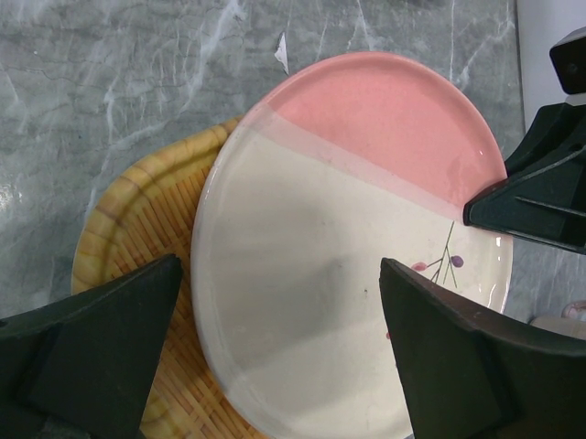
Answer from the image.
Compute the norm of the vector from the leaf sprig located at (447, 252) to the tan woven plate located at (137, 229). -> 0.186 meters.
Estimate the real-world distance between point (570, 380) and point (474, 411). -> 0.028 meters.
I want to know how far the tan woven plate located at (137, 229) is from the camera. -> 0.137 meters.
